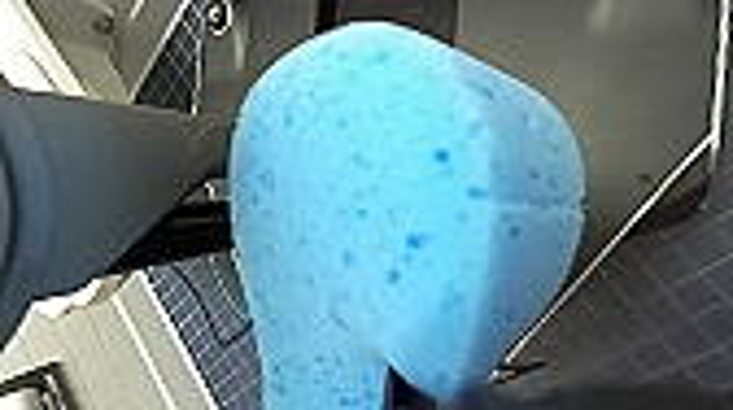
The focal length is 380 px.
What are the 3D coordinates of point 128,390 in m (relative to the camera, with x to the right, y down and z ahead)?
(-0.572, 0.459, 0.953)

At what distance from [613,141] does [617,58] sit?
0.252ft

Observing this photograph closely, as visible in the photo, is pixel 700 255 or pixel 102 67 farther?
pixel 102 67

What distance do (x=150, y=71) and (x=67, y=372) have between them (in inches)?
31.97

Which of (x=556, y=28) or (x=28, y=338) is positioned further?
(x=28, y=338)

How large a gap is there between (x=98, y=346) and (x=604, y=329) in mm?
1116

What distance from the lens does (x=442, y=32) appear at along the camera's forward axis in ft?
1.503

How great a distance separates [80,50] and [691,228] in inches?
50.04

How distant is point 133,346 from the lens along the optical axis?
99.0 centimetres

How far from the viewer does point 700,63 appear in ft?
1.057

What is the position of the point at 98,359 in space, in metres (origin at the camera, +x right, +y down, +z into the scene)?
(-0.640, 0.376, 0.939)

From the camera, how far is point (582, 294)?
644 millimetres

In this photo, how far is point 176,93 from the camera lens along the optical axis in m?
1.050

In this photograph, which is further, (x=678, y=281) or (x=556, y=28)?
(x=678, y=281)

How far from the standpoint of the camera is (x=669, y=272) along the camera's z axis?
58.8 cm

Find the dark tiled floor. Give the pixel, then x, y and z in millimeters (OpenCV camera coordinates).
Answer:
(656, 316), at (479, 172, 603)

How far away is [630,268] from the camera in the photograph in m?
0.612

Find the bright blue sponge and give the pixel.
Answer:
[403,220]

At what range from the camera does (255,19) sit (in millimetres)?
564
